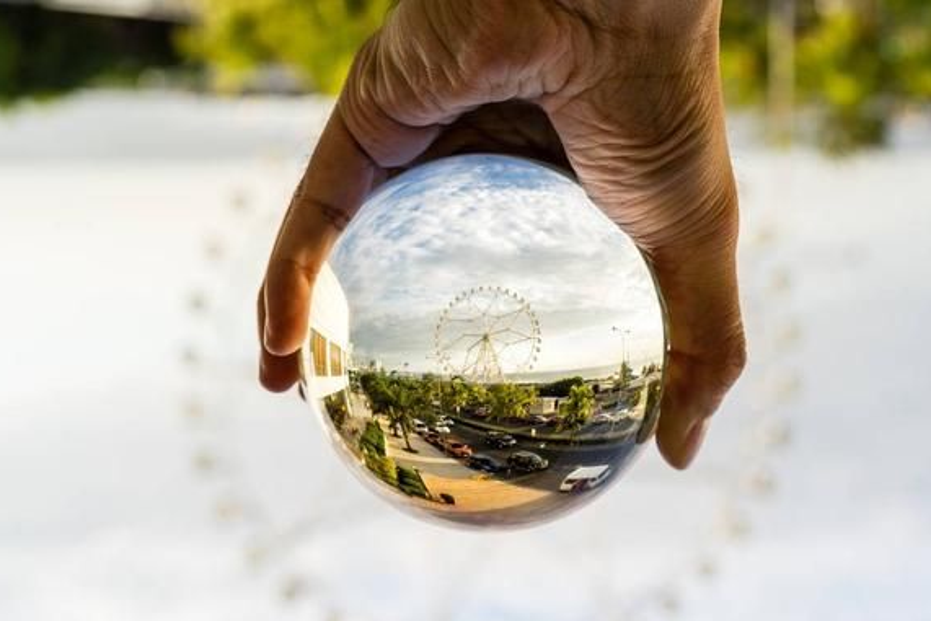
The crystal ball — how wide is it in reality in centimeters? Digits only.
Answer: 9.8
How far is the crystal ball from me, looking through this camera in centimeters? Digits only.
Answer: 49.4
